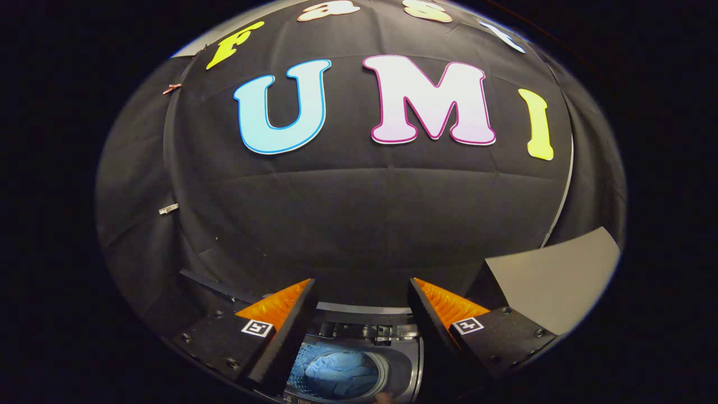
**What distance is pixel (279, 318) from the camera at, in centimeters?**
8.1cm

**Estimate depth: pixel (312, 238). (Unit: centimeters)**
56.8cm

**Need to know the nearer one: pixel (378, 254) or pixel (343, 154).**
Pixel (343, 154)

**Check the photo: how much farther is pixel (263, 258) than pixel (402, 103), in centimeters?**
25.4cm

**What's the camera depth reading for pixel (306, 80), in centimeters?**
35.9cm

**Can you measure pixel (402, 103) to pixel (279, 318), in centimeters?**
50.2cm

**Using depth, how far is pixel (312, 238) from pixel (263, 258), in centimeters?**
27.3cm

